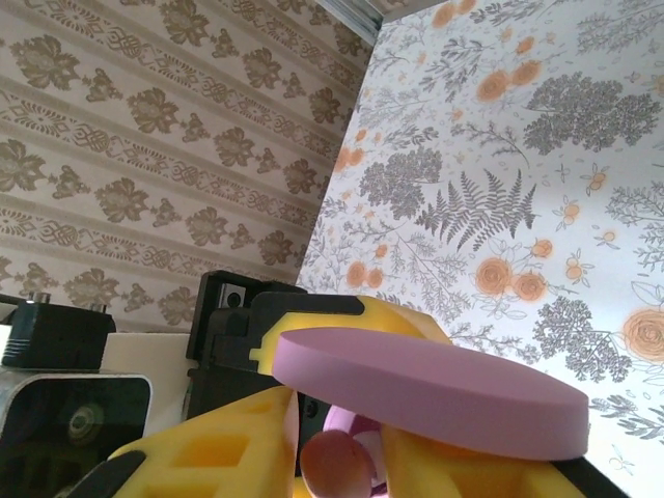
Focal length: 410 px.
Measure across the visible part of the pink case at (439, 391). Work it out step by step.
Physical span ~ 5.5 cm
Endpoints: (276, 351), (588, 429)
Apparent span = sqrt((588 - 276)**2 + (429 - 351)**2) = 322 px
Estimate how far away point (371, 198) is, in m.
0.62
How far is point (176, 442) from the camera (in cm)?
6.6
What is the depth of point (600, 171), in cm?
37.5
